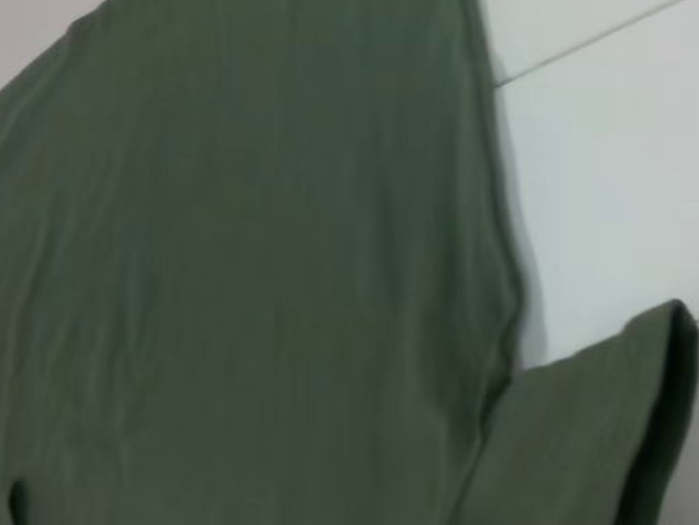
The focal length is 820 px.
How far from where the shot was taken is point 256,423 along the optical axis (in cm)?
38.4

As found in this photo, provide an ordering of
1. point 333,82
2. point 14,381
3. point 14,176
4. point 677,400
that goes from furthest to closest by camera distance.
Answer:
point 14,176, point 14,381, point 333,82, point 677,400

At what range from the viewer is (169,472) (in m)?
0.409

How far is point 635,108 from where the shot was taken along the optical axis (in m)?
0.321

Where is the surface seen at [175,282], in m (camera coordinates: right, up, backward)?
(-0.099, -0.012, -0.468)

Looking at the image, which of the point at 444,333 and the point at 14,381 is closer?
the point at 444,333

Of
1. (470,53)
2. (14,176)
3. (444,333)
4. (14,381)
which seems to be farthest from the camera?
(14,176)

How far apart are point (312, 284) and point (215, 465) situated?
0.321ft

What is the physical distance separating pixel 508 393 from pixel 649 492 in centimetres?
6.7

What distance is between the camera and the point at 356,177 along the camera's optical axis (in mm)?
405

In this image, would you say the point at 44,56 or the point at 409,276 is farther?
the point at 44,56

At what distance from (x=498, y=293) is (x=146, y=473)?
211 mm

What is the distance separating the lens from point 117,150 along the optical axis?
0.568 m

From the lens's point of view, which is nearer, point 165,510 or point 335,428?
point 335,428

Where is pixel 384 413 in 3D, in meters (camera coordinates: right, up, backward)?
(0.015, -0.062, -0.338)

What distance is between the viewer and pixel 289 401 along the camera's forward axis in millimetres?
375

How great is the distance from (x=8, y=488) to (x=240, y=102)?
26.8 centimetres

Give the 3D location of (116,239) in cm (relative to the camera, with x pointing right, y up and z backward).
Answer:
(-14.8, 1.5, -52.5)

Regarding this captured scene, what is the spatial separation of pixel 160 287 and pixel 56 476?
122 millimetres

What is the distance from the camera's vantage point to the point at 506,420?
0.286m

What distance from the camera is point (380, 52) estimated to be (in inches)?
16.90

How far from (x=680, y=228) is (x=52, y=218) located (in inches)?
17.42

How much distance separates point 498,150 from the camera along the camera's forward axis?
0.356 m
